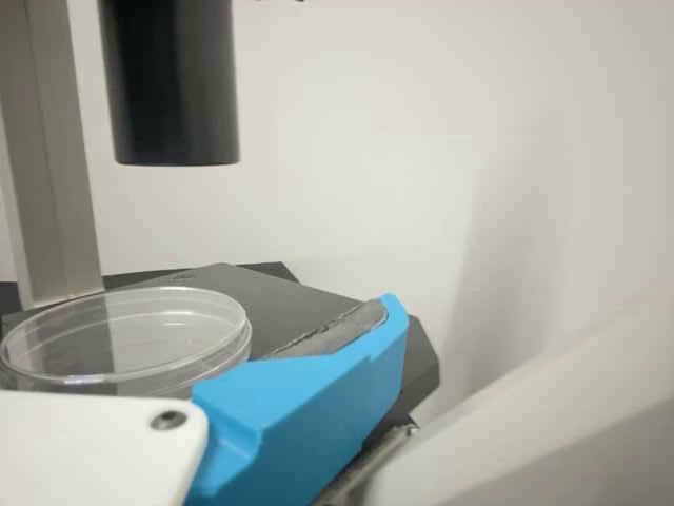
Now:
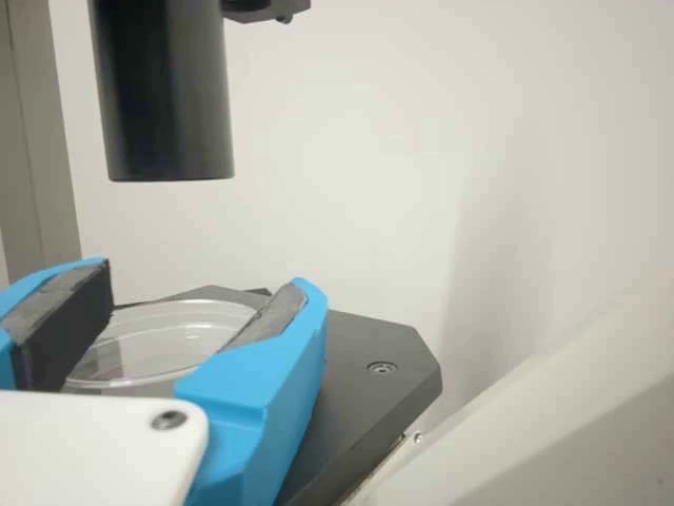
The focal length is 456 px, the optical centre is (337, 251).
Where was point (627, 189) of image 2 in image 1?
[635, 203]
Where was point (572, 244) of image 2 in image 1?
[578, 255]
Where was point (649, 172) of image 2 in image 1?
[658, 187]
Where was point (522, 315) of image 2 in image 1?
[526, 324]
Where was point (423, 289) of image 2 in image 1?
[429, 293]
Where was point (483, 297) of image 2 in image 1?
[488, 304]
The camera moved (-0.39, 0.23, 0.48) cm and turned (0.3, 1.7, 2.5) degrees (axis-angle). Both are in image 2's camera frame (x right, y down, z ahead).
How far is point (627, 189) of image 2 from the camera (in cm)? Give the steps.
Match in image 1: (635, 203)
Lens distortion: small
Without the rotation = (635, 203) rotated by (-0.3, -1.7, -2.5) degrees = (614, 194)
Disparity in x = 614 - 627 = -13 px
Pixels from centre = 614 - 337 = 277 px
Depth = (focal length * move right - pixels from centre * move ahead) / disparity = (456 * (-0.39) - 277 * 0.48) / (-13) = (-177.84 - 132.96) / (-13) = -310.8 / (-13) = 23.9 cm
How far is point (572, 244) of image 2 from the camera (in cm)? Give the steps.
Match in image 1: (578, 255)
Lens distortion: small
Without the rotation = (578, 255) rotated by (-0.3, -1.7, -2.5) degrees = (561, 247)
Disparity in x = 561 - 572 = -11 px
Pixels from centre = 561 - 337 = 224 px
Depth = (focal length * move right - pixels from centre * move ahead) / disparity = (456 * (-0.39) - 224 * 0.48) / (-11) = (-177.84 - 107.52) / (-11) = -285.36 / (-11) = 25.9 cm
